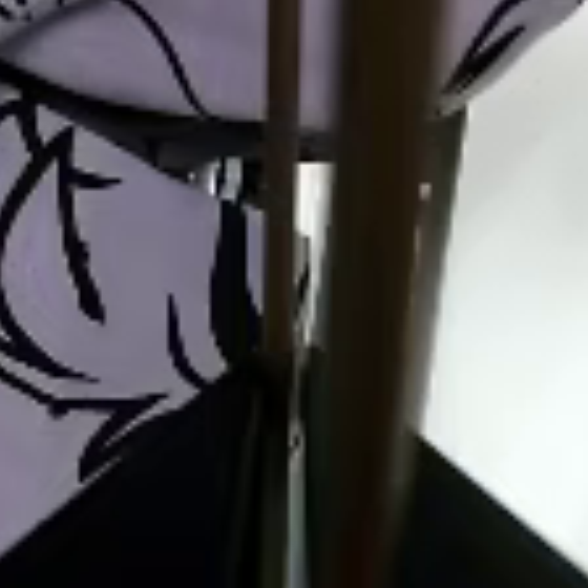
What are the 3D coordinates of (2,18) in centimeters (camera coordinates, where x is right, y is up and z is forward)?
(-4.6, 4.3, 19.4)

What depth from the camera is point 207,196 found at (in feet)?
0.703

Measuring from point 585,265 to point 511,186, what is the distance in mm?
27

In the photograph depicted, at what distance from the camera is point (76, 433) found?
21.9cm

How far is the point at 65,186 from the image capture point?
0.208m

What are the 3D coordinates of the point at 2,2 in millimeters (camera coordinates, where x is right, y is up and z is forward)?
(-46, 46, 194)

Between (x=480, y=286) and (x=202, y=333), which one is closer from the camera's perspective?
(x=202, y=333)

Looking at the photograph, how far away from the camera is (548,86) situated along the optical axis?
30.8 centimetres

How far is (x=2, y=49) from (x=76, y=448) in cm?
7.0

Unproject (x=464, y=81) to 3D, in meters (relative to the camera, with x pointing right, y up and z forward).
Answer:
(0.030, 0.037, 0.218)

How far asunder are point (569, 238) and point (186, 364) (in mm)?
128

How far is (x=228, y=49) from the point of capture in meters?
0.201

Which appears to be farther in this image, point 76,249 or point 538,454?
point 538,454

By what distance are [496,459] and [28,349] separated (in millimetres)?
136

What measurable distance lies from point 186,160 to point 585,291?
0.436 ft

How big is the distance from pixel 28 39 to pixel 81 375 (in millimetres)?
58

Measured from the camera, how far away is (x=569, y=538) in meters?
0.314

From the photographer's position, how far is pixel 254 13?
201 millimetres

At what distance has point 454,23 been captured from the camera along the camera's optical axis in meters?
0.214

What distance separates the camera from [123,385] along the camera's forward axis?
0.715 feet
